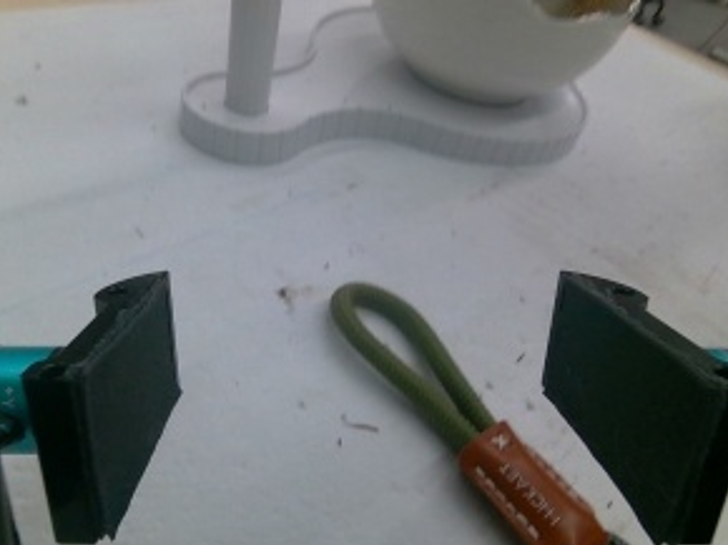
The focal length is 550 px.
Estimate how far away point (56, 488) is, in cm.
7.3
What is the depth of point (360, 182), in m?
0.247
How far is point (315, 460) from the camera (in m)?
0.149
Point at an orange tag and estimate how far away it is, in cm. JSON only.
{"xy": [540, 506], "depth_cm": 13.8}
